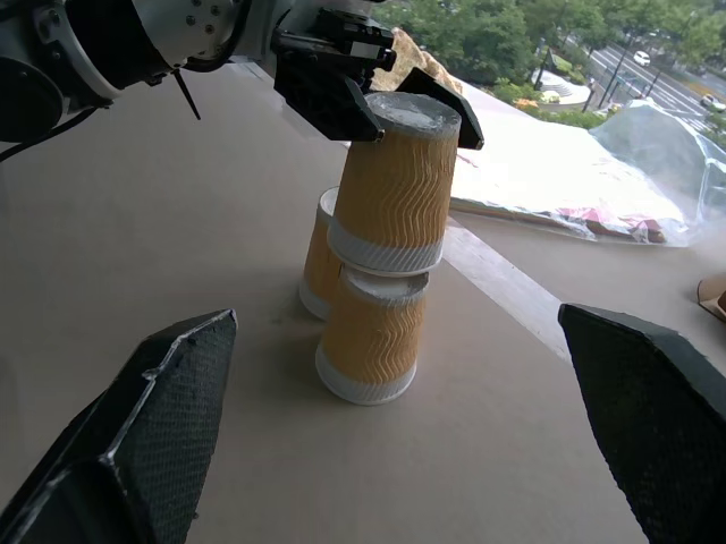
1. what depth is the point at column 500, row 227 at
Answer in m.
about 0.472 m
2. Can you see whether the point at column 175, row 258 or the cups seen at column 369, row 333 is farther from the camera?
the point at column 175, row 258
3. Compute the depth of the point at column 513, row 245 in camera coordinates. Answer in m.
about 0.448 m
